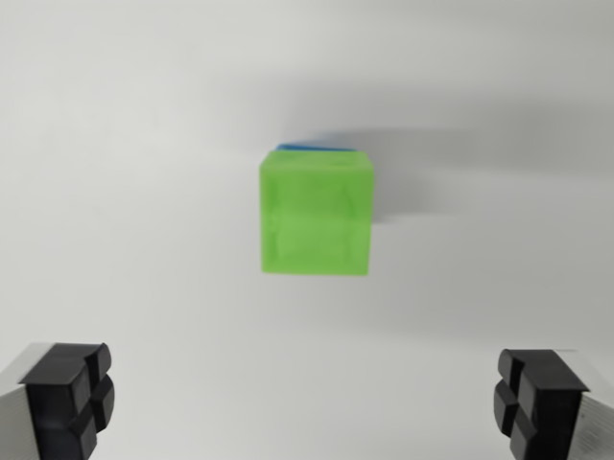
At what distance from the camera does the point at (335, 376) appear? Measure in inches. -> 14.8
Need the closer of the point at (34, 301) and the point at (237, 74) to the camera. -> point at (237, 74)
How far would I have to move to get from the point at (455, 129) to the point at (182, 67) in a straight line? Measure in inches. -> 7.1
Estimate how far from the lens the point at (163, 438) is. Measure in inches. -> 15.5
Is the point at (182, 67) more than 7 in from where the picture was taken? -> yep
Give the depth of the point at (12, 150) relative to the camera. Measure in inches. -> 12.9
How far off is the point at (12, 150) from the point at (335, 376)? Measure in inches. -> 10.9
